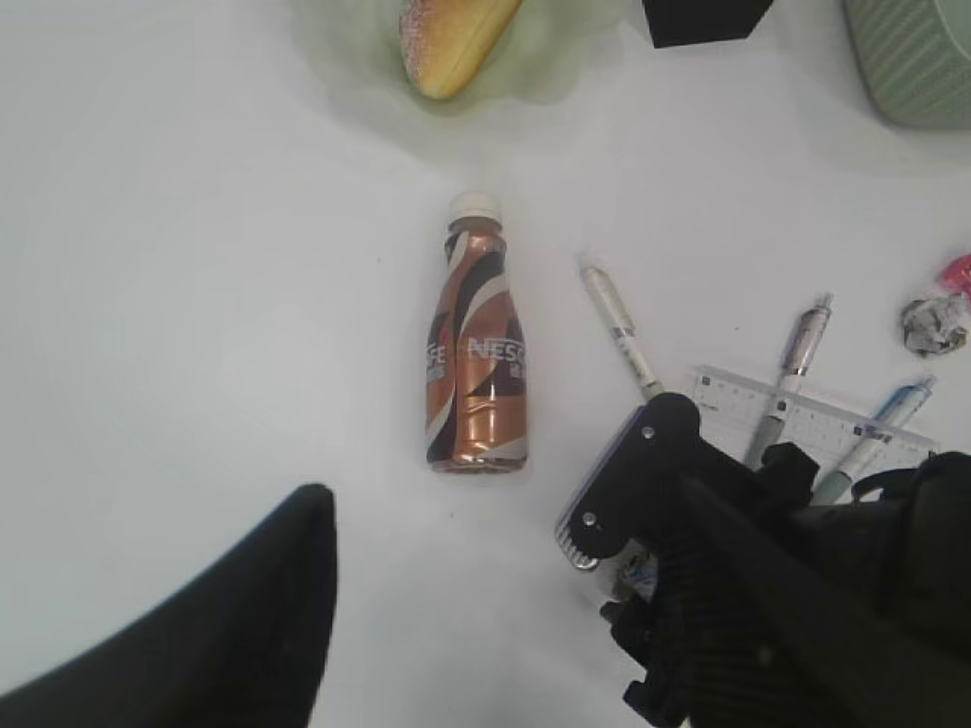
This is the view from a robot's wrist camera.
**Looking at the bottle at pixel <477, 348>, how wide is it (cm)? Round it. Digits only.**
5

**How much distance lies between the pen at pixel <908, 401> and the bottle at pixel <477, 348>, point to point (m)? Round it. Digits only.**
0.28

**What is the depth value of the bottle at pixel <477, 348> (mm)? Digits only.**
405

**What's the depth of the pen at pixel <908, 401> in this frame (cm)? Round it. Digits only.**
48

